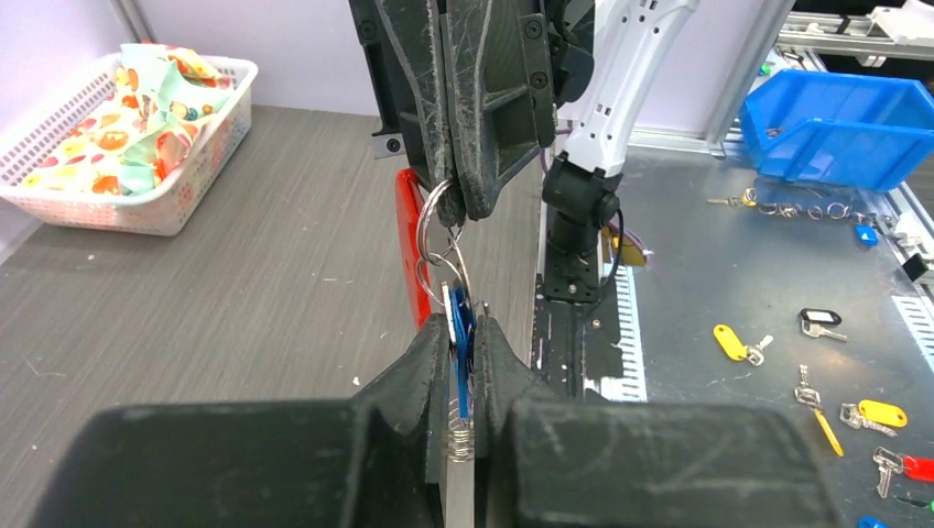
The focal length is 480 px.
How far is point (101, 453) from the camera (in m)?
0.03
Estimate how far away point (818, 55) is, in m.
1.08
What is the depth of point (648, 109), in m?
0.82
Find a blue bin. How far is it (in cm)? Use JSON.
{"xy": [828, 149], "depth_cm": 70.9}
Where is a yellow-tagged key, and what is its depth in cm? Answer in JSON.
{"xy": [725, 334], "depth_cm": 56.8}
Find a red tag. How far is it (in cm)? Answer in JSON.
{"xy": [410, 180], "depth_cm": 18.7}
